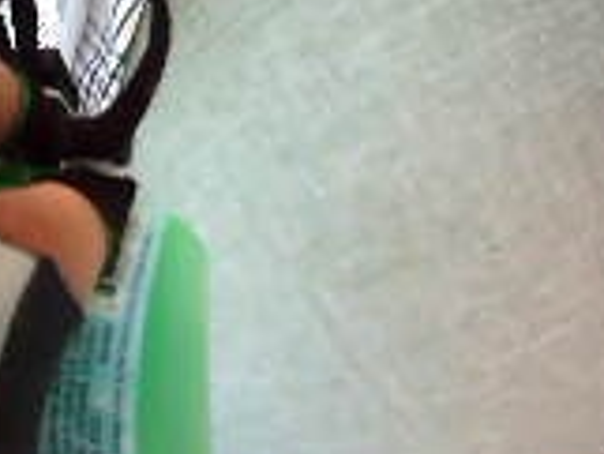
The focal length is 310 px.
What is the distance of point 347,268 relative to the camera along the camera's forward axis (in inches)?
5.27

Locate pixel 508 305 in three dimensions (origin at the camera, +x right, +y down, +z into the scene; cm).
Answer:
(8.7, 3.8, 11.2)

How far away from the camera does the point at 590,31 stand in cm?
6.7

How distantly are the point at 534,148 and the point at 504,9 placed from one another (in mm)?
59

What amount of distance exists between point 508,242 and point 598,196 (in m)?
0.05

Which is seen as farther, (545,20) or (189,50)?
(189,50)

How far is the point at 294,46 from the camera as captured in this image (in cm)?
11.7

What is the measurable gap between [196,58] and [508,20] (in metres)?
0.15

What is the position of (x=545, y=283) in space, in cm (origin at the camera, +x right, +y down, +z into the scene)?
(10.2, 2.9, 10.3)

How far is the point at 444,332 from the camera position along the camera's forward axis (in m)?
0.12

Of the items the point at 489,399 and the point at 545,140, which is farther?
the point at 489,399

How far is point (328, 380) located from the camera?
155mm

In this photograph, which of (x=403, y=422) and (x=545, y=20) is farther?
(x=403, y=422)

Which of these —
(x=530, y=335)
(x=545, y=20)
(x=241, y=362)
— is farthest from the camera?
(x=241, y=362)

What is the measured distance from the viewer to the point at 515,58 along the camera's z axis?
8.5 cm

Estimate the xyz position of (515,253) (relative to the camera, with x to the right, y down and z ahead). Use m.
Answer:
(0.086, 0.014, 0.105)

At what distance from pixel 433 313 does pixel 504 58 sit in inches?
4.39

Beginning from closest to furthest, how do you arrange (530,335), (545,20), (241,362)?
(545,20) → (530,335) → (241,362)

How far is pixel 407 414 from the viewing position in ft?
0.47

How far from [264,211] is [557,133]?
0.13 metres

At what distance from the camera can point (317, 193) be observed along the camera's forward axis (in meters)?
0.13

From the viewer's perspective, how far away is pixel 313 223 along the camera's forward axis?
5.28 inches

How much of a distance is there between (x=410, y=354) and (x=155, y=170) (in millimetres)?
165
